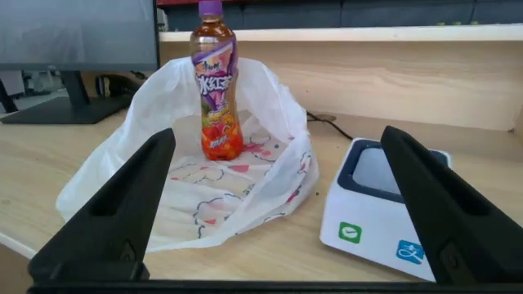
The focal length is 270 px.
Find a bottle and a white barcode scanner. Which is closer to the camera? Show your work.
Bottle: pixel (216, 86), depth ≈ 37.7 cm
White barcode scanner: pixel (384, 216), depth ≈ 22.8 cm
Comparison: 22.8 < 37.7
Closer: white barcode scanner
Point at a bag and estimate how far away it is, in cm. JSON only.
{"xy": [204, 204], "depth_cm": 31.8}
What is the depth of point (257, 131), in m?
0.494
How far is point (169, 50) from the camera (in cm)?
66.6
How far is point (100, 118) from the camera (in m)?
0.618
